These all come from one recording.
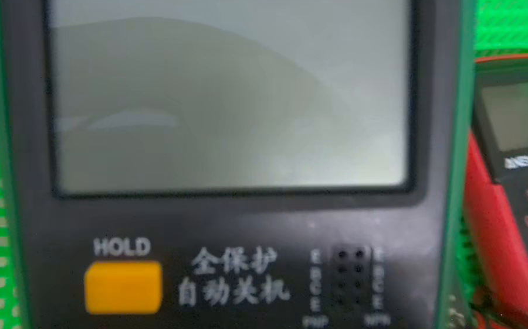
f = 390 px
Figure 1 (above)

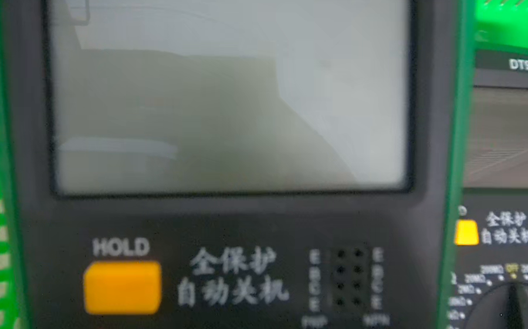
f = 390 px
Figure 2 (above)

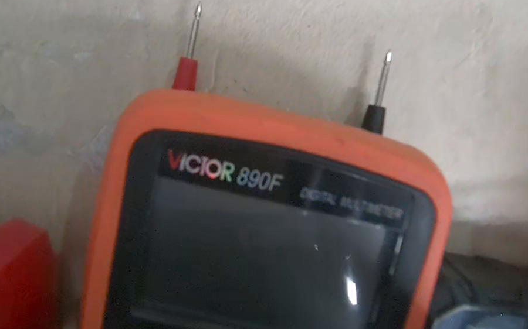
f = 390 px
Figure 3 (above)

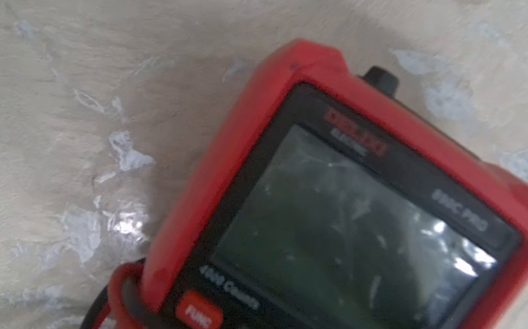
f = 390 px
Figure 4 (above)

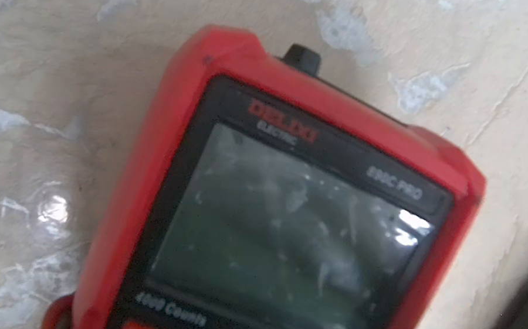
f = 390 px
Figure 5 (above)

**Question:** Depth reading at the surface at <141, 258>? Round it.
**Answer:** ~8 cm

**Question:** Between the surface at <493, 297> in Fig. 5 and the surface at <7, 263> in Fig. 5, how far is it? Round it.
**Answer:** ~18 cm

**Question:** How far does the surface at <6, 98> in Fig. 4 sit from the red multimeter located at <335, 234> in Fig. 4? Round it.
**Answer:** ~12 cm

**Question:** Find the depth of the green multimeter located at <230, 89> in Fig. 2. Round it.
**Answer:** ~6 cm

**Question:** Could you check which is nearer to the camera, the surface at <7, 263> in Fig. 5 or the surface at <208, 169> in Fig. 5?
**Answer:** the surface at <208, 169> in Fig. 5

